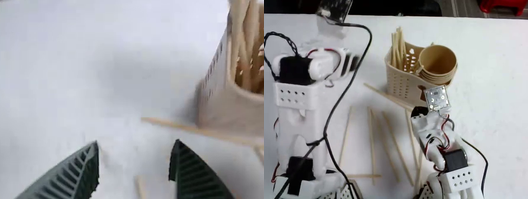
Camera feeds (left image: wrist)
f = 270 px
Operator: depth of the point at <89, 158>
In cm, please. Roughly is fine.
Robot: 12 centimeters
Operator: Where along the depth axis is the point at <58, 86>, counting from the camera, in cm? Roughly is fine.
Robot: 36 centimeters
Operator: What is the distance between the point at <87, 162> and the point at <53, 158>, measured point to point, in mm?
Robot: 237 millimeters
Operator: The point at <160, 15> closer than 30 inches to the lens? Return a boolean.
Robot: true
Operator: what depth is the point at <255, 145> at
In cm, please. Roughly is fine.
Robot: 31 centimeters
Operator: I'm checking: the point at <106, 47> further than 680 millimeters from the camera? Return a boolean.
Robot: false
